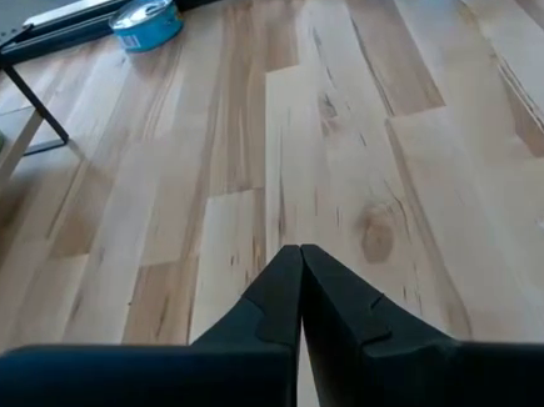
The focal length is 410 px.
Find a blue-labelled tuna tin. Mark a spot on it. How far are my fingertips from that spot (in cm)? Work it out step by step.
Where the fingertips would meet: at (304, 265), depth: about 11.0 cm
Blue-labelled tuna tin: at (145, 23), depth: about 46.8 cm
Ahead = object depth - fingertip depth = 46.8 - 11.0 = 35.8 cm
Right of the fingertips: about -15.0 cm
Down from the fingertips: about -21.9 cm
Total distance = sqrt(ahead^2 + right^2 + down^2) = sqrt(35.8^2 + (-15.0)^2 + (-21.9)^2) = 44.6 cm
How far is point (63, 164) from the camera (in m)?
0.378
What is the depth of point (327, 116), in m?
0.312
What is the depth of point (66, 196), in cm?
34.2
